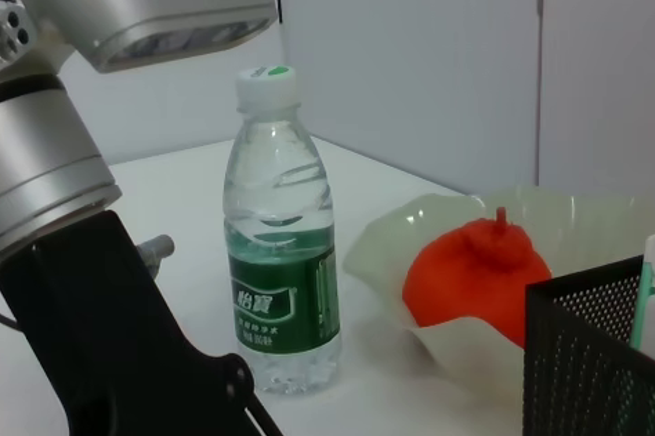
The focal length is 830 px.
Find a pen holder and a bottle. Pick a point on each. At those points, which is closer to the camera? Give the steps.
Pen holder: pixel (618, 422), depth ≈ 29.4 cm
Bottle: pixel (277, 192), depth ≈ 42.9 cm
Compare the depths: 29.4 < 42.9
Closer: pen holder
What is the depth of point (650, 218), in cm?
53.6
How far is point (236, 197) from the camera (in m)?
0.44
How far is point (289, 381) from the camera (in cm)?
46.3
